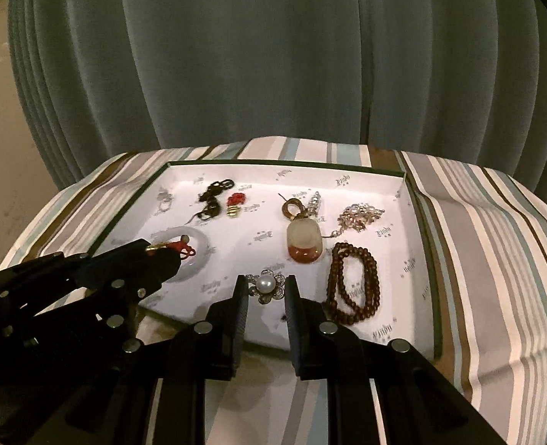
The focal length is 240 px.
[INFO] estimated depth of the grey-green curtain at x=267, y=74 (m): 0.516
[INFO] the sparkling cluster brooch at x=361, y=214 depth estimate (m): 0.240
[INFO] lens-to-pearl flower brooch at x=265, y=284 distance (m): 0.123
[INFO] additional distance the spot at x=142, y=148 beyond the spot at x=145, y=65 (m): 0.228
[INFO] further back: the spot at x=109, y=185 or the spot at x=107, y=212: spot at x=109, y=185
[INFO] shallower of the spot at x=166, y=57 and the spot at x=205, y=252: spot at x=205, y=252
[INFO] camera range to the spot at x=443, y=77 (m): 0.433
